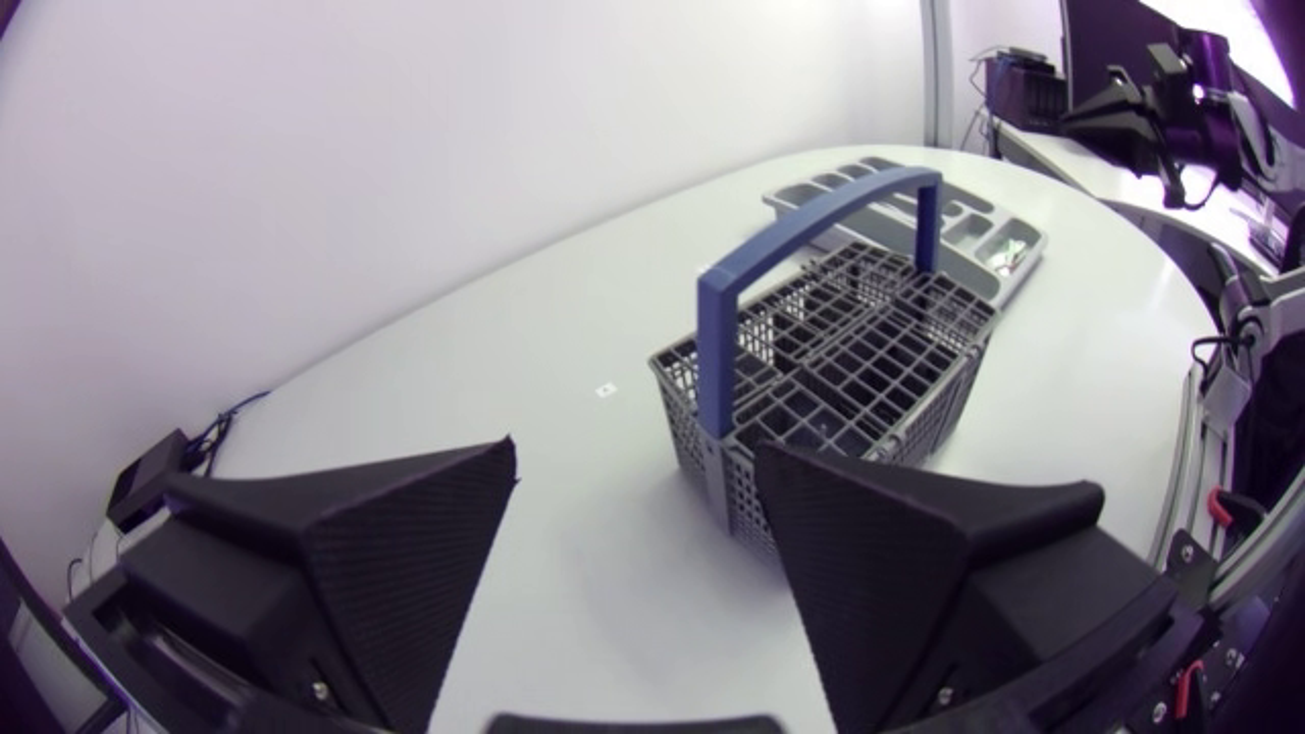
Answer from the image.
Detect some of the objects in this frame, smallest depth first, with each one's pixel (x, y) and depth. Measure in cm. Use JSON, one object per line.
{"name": "gray dishwasher cutlery basket", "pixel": [869, 353], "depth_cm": 25.8}
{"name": "gray plastic cutlery tray", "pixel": [985, 247], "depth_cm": 46.2}

